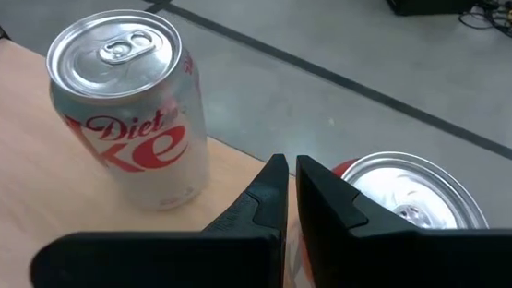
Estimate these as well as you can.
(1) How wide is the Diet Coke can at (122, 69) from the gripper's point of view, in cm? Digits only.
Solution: 6
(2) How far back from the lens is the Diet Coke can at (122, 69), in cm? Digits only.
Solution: 12
